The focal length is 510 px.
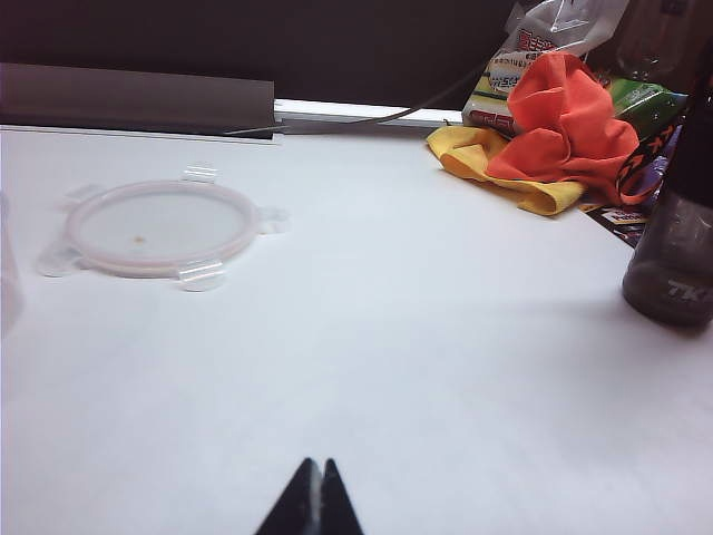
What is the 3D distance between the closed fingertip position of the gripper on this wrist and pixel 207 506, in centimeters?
16.8

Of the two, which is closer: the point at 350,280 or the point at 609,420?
the point at 609,420

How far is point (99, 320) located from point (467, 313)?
25.6 cm

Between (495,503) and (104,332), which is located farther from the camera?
(104,332)

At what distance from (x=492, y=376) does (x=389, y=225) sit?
0.210 meters

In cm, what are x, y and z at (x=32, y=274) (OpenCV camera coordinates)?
(-24.6, 0.7, 37.9)

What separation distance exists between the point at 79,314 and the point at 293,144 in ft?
1.287

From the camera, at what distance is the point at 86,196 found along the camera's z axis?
1.625ft

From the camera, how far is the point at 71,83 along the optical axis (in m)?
0.682

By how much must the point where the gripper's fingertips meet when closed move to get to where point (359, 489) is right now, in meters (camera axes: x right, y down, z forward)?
(0.007, 0.071, 0.151)

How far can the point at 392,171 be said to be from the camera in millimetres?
613

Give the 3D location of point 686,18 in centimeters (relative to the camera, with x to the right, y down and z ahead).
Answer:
(42.8, -32.7, 66.7)

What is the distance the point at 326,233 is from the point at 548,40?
433mm

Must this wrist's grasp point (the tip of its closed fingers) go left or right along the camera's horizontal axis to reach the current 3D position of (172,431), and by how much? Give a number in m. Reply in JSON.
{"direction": "left", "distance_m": 0.091}

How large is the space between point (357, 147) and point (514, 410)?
0.458 metres

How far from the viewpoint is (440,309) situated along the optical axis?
379mm

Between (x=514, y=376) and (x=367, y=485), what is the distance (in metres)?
0.125

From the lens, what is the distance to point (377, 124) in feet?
2.521

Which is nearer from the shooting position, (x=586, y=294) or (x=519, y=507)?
(x=519, y=507)

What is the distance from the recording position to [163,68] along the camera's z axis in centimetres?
70.9

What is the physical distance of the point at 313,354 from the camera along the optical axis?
1.068 ft

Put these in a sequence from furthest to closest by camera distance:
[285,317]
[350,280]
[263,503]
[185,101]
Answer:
[185,101] → [350,280] → [285,317] → [263,503]

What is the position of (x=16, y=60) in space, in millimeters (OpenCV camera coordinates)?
(-465, -275, 678)

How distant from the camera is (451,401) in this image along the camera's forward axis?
11.80 inches

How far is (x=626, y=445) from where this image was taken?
282mm

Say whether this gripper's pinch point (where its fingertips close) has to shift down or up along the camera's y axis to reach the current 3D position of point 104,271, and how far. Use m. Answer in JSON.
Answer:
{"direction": "up", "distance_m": 0.033}

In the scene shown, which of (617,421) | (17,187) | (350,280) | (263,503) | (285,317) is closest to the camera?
(263,503)
